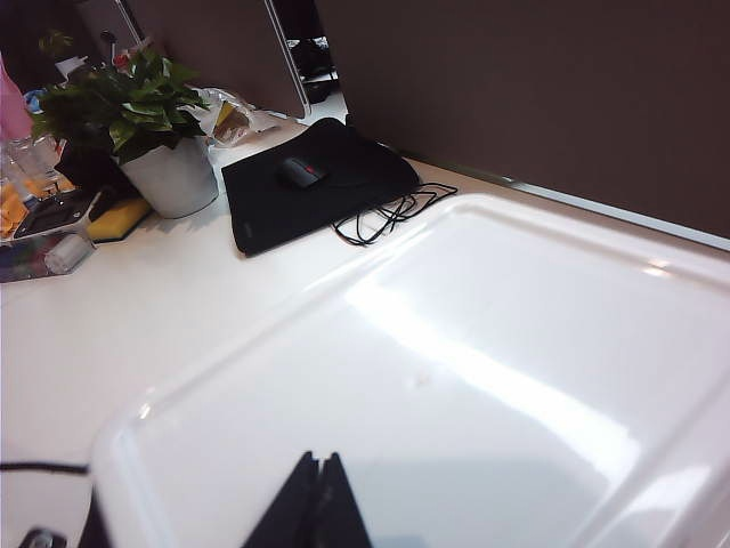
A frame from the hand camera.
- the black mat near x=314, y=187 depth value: 81.3 cm.
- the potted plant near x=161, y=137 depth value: 79.8 cm.
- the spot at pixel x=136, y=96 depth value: 76.8 cm.
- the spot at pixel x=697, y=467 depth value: 33.1 cm.
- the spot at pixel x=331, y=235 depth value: 72.0 cm.
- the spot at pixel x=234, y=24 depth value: 113.6 cm.
